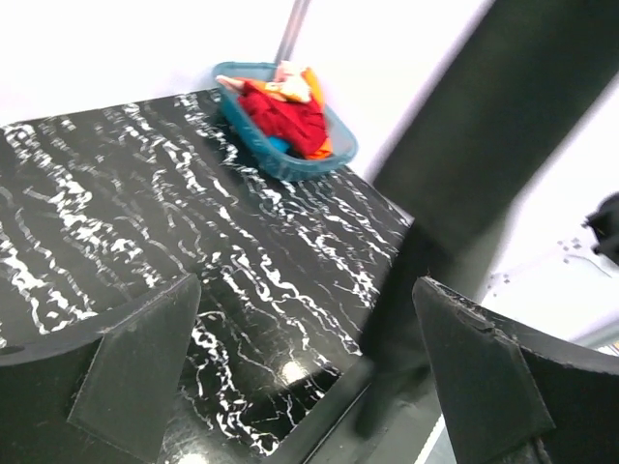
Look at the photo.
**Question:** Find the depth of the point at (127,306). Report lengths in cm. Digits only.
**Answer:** 10.5

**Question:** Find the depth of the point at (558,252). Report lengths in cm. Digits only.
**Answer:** 50.6

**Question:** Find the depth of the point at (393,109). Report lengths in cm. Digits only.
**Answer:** 90.8

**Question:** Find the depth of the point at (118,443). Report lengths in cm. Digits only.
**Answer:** 8.9

